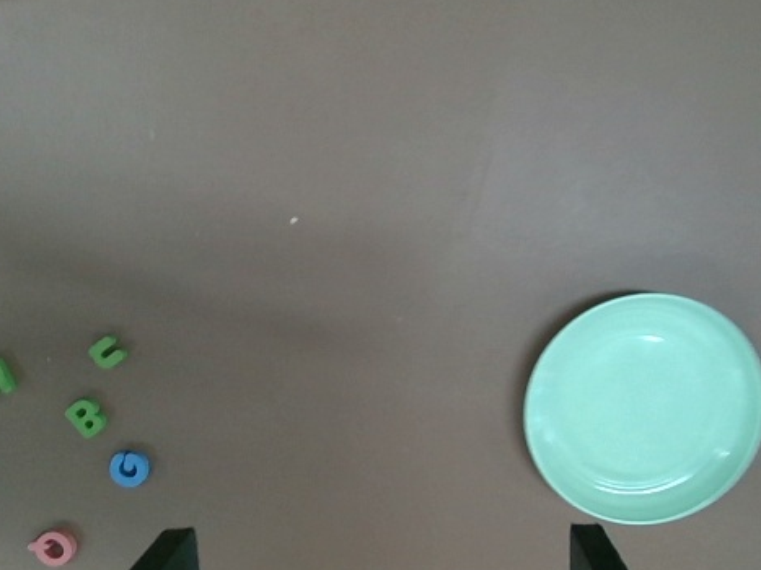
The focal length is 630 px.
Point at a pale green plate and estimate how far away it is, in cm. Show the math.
Position in the image: (647, 401)
Edges: (646, 293), (646, 523)
Apparent span = 523 - 293 = 230 px
True span ~ 19.7 cm
Distance from the camera = focal length * true span / apparent span = 630 * 19.7 / 230 = 54.0 cm
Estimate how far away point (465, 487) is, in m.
0.551
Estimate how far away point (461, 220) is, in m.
0.516
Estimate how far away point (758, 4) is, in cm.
49.0
